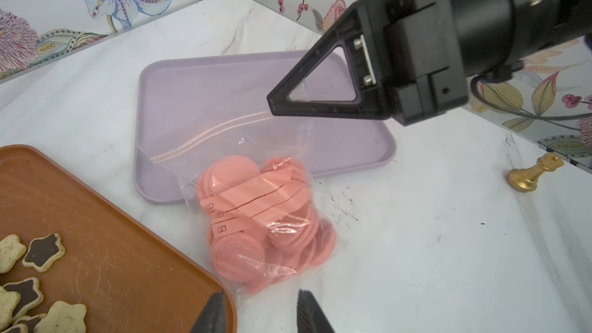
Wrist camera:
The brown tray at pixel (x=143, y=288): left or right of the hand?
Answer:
The answer is left.
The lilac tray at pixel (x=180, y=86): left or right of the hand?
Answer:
The answer is left.
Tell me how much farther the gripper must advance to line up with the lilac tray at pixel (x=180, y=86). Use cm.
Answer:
Around 29.8 centimetres forward.
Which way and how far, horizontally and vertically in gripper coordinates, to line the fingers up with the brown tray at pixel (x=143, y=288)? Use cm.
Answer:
Move 10.0 centimetres left and 9.5 centimetres down.
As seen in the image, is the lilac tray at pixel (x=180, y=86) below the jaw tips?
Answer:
No.
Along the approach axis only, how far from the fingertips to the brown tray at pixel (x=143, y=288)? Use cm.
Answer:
Approximately 8.2 centimetres.
